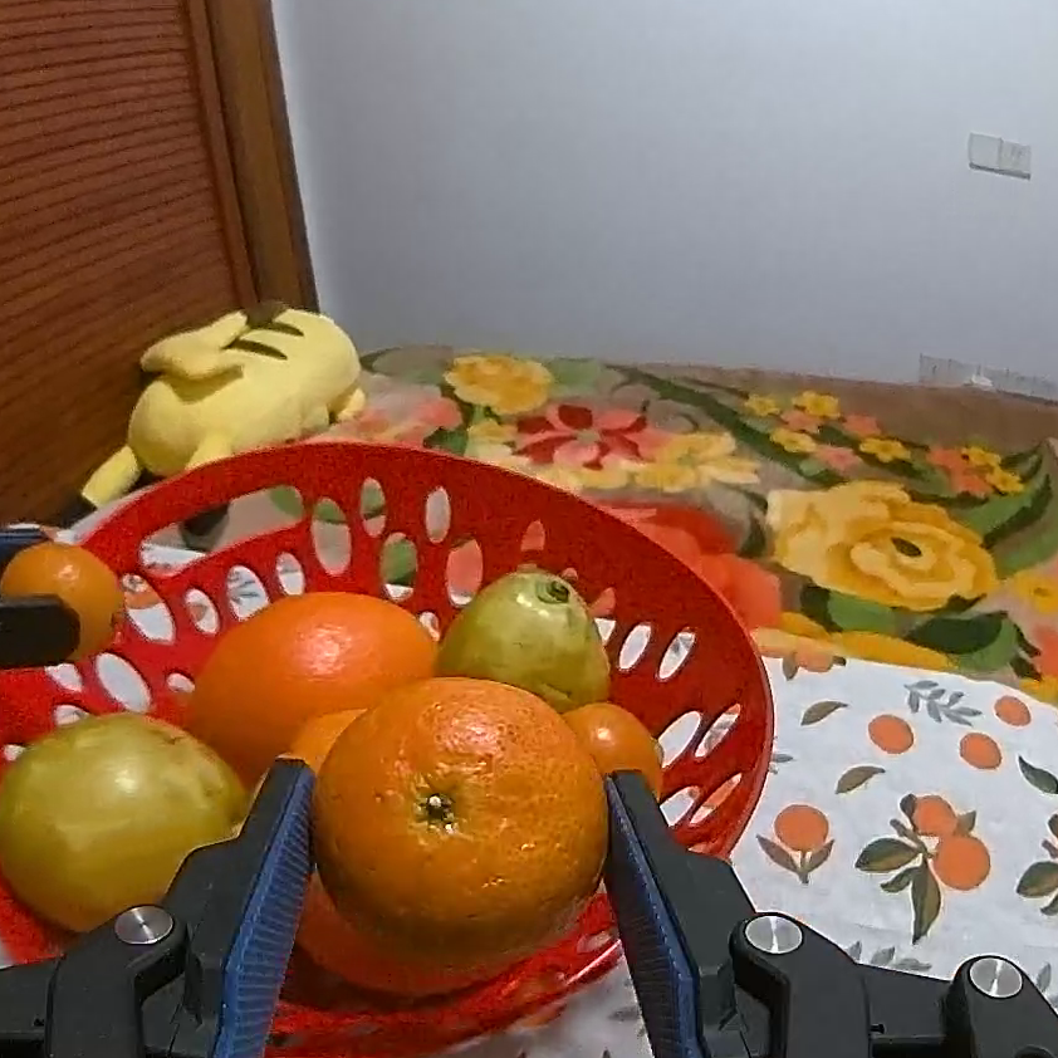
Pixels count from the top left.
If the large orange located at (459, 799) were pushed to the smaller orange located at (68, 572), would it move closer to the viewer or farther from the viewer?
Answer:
Farther.
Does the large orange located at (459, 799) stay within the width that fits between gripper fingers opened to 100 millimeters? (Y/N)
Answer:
Y.
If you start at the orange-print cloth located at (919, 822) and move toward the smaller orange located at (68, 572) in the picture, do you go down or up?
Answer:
Up.
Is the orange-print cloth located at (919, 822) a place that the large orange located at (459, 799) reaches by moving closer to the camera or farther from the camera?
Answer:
Farther.
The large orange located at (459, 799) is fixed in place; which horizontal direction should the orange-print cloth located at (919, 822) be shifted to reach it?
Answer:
Left.
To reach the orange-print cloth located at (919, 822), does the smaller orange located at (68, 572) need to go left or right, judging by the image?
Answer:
Right.
